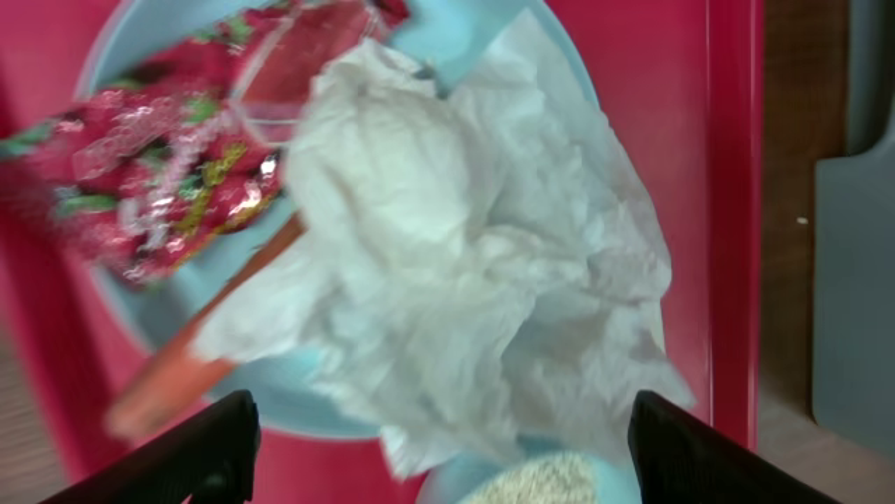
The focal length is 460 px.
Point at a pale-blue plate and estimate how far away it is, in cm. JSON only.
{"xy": [287, 403], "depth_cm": 16.9}
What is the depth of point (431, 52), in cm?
17.0
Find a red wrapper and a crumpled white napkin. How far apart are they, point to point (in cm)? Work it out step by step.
Red wrapper: pixel (168, 140), depth ~ 14.2 cm
Crumpled white napkin: pixel (462, 238), depth ~ 14.1 cm
Offset in the image plane ~ 9.8 cm
Depth offset = 14.2 - 14.1 = 0.1 cm
Total distance = sqrt(offset in the image plane**2 + depth offset**2) = sqrt(9.8**2 + 0.1**2) = 9.8 cm
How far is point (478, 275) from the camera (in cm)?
14.8
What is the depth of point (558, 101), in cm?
16.5
